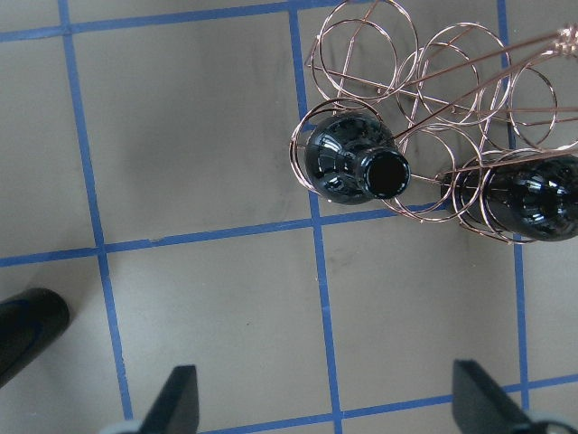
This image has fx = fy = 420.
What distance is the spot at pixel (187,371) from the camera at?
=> 13.7cm
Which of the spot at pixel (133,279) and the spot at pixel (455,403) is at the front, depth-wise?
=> the spot at pixel (455,403)
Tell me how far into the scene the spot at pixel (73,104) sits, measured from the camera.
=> 44.9cm
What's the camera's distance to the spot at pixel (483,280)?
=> 50.0cm
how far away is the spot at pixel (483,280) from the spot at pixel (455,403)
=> 39.6cm
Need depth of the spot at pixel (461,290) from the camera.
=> 49.9cm
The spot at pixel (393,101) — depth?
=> 47.3cm
